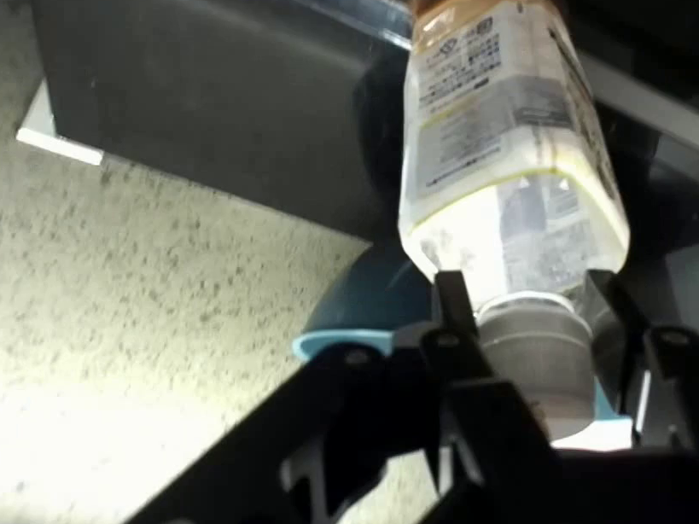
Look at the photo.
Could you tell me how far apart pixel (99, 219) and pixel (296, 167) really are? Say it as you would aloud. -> two hundred fourteen millimetres
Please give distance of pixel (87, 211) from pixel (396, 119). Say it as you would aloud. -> three hundred thirty-two millimetres
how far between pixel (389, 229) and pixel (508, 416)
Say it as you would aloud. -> four hundred sixty-nine millimetres
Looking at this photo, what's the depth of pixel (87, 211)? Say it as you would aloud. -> five hundred ninety-three millimetres
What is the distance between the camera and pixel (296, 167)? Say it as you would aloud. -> four hundred ninety-two millimetres
